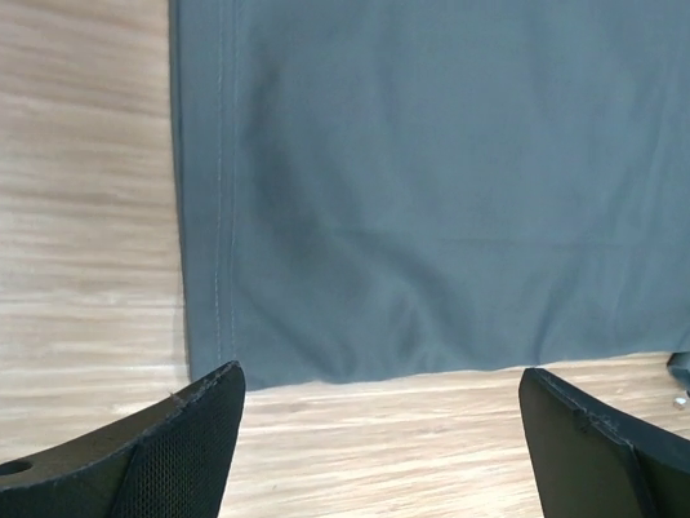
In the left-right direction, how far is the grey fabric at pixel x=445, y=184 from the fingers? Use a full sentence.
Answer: The horizontal offset in the image from the tool tip to the grey fabric at pixel x=445, y=184 is 28 millimeters to the right.
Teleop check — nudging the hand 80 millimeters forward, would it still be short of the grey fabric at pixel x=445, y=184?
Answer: yes
